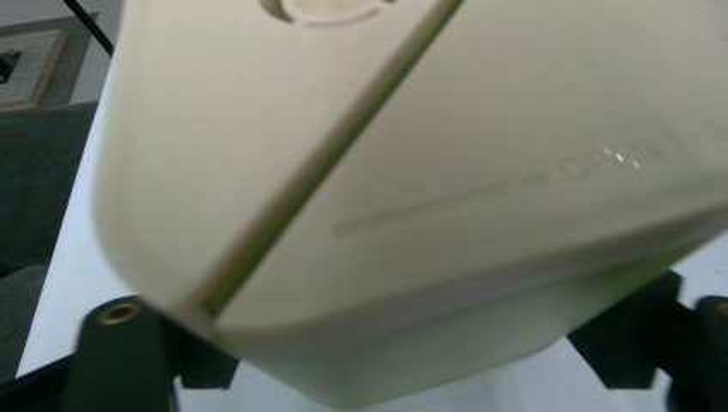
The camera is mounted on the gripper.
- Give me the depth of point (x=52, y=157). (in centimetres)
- Approximately 53.9 cm
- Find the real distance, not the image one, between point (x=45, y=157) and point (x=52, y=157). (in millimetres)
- Approximately 10 mm
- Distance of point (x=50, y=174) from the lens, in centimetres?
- Approximately 52.5 cm
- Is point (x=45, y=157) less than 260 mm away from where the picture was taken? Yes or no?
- No
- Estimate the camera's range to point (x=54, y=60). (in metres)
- Approximately 1.280 m
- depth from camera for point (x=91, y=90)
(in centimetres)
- Approximately 121.1 cm
